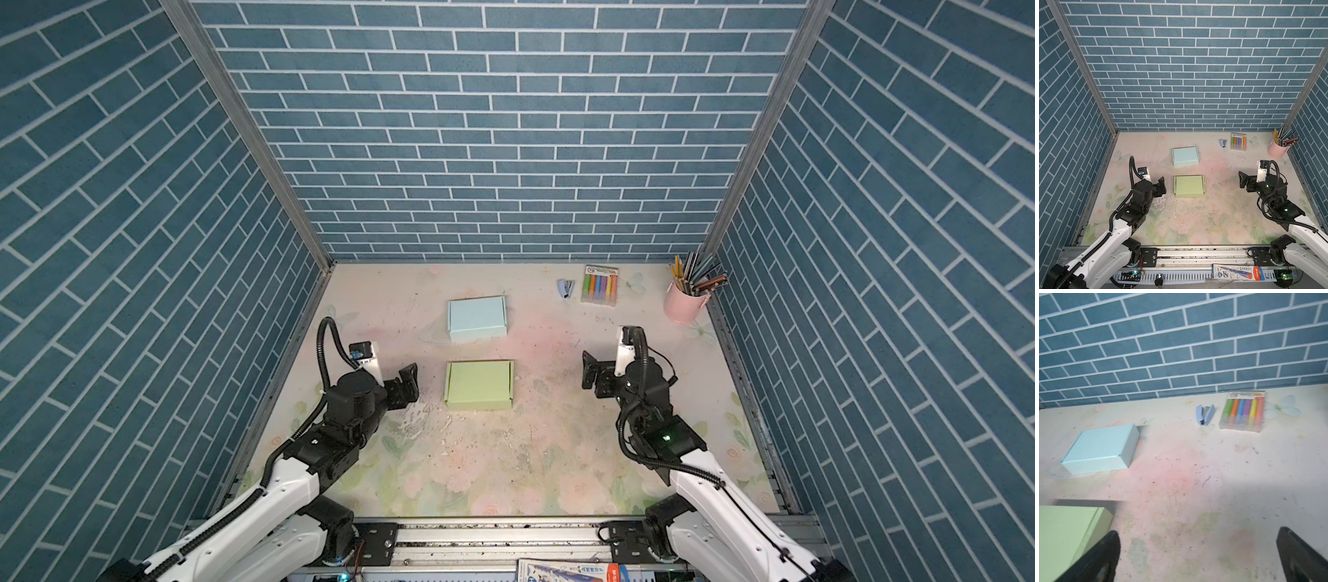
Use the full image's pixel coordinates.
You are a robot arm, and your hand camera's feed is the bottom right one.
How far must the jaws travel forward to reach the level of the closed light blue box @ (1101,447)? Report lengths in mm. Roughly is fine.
280
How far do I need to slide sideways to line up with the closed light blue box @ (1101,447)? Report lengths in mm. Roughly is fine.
220 to the left
